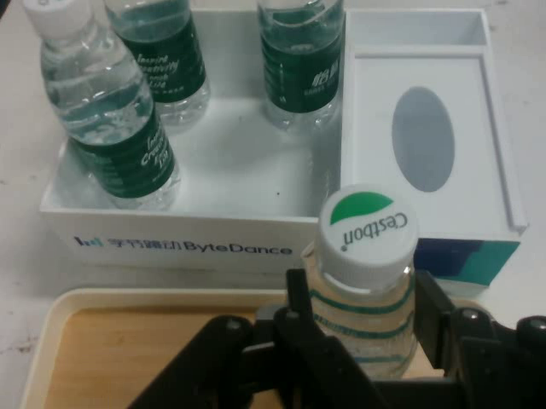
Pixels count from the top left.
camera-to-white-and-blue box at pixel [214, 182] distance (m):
0.424
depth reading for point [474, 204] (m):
0.320
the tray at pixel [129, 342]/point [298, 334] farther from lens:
tray at pixel [129, 342]
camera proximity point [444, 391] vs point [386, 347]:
point [444, 391]
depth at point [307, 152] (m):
0.434
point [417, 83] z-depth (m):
0.370
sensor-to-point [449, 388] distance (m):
0.109
